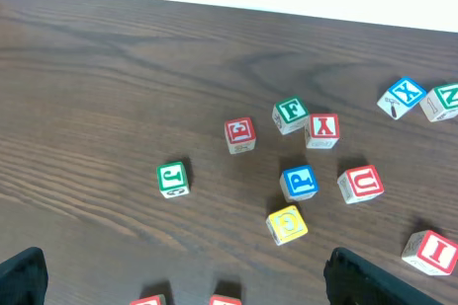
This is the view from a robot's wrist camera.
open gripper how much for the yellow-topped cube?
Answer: 3.4 centimetres
